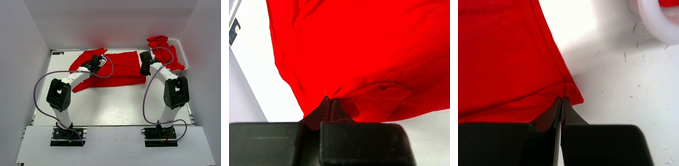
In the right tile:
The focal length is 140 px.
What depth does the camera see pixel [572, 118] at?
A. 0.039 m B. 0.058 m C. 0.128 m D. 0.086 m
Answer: D.
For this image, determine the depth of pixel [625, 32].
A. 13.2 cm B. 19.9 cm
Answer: B.
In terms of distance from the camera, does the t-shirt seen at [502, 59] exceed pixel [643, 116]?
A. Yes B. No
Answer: B.
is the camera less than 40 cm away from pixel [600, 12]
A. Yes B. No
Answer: A.
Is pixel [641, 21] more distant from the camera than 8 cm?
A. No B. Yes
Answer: B.
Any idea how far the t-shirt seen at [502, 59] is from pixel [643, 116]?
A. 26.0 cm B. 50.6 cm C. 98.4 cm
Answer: A.
